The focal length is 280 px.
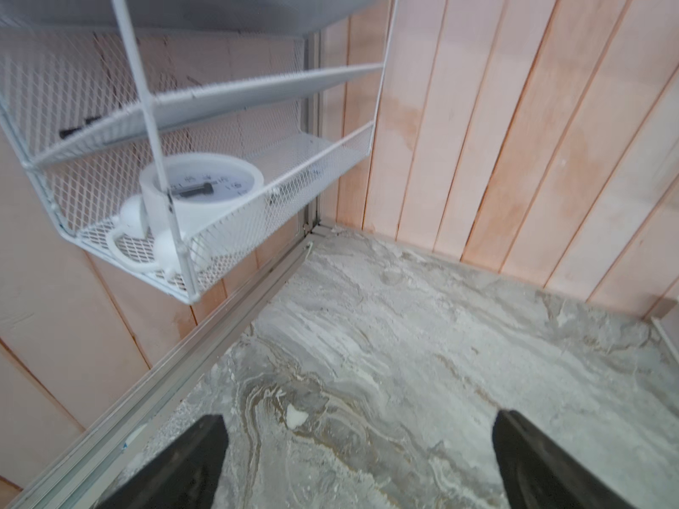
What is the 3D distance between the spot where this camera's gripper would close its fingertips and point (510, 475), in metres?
0.047

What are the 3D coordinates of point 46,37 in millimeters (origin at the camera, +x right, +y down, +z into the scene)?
(-175, -122, 187)

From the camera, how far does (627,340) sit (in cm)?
33.9

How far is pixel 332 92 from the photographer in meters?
0.438

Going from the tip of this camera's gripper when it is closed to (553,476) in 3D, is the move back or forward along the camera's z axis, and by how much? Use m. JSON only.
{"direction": "back", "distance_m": 0.032}

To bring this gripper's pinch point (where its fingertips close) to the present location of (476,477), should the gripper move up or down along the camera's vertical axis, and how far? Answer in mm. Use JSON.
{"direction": "down", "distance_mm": 122}

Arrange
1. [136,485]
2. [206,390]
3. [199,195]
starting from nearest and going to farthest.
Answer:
[136,485] < [199,195] < [206,390]

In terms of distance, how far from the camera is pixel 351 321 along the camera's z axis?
0.346m

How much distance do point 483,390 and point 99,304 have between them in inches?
14.84

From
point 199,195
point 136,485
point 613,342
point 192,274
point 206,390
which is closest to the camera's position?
point 136,485

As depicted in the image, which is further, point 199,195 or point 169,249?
point 199,195

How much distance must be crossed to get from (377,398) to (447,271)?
0.224m

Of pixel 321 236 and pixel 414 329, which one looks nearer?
pixel 414 329

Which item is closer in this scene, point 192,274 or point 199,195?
point 192,274

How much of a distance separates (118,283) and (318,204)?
1.064ft

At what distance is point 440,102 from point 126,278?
41.9cm

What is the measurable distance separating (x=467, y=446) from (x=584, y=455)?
0.109 meters

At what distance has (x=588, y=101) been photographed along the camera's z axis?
0.322 meters

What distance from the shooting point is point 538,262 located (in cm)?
42.6

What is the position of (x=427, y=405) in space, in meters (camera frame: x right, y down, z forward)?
(0.087, 0.138, 0.271)

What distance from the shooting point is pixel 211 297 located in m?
0.400

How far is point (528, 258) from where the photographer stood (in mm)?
430

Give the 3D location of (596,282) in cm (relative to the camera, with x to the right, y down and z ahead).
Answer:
(38.7, 3.9, 40.3)

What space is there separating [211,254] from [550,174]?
424 mm

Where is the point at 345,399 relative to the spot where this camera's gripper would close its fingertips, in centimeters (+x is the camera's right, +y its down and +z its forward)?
(0.0, 7.9, 18.0)

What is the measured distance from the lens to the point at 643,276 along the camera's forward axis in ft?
1.226

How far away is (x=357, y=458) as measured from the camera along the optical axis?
9.31 inches
